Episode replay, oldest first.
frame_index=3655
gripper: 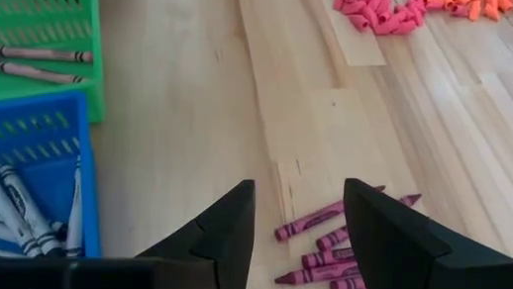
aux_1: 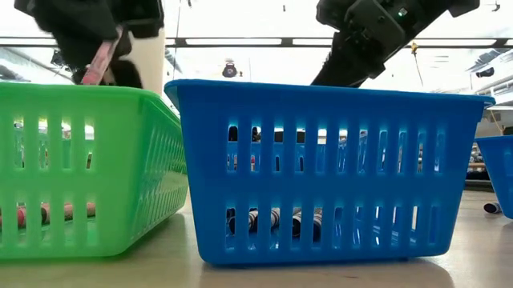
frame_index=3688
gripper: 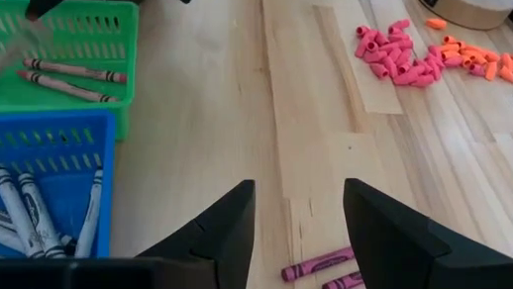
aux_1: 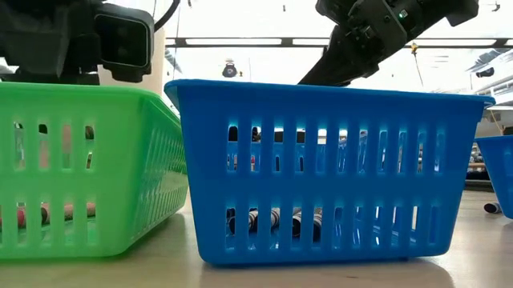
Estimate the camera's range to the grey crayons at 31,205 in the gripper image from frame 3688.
0.207 meters
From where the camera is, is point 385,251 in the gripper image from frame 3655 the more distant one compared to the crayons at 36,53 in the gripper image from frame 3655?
No
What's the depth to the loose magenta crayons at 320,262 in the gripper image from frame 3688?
0.221 meters
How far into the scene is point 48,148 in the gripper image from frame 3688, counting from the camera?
0.212 meters
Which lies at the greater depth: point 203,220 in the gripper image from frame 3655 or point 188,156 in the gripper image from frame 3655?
Point 188,156 in the gripper image from frame 3655
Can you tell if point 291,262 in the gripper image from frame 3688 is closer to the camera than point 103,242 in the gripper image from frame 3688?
No
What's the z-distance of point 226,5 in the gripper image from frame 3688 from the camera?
0.379 meters
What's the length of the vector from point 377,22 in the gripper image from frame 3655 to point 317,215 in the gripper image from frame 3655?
0.227 meters
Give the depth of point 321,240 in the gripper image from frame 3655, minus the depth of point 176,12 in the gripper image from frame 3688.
-0.143 meters
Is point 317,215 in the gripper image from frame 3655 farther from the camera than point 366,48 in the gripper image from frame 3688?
No
